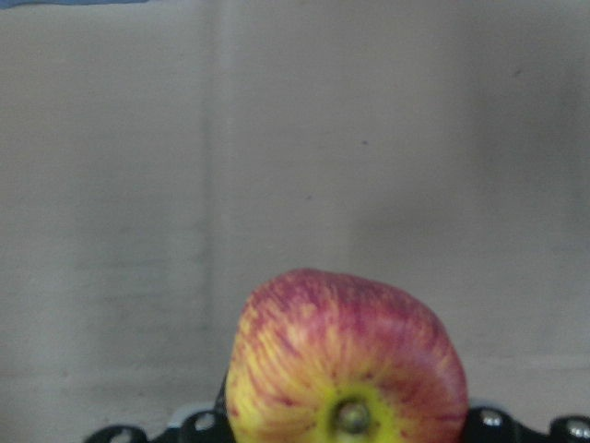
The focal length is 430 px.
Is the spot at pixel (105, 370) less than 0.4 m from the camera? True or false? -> True
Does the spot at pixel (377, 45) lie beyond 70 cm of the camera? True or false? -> False
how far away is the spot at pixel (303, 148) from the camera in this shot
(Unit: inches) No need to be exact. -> About 10 in
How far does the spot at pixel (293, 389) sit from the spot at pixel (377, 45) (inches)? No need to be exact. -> About 9 in
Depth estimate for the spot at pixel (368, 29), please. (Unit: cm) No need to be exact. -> About 27 cm
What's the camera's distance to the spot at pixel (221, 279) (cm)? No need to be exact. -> About 26 cm
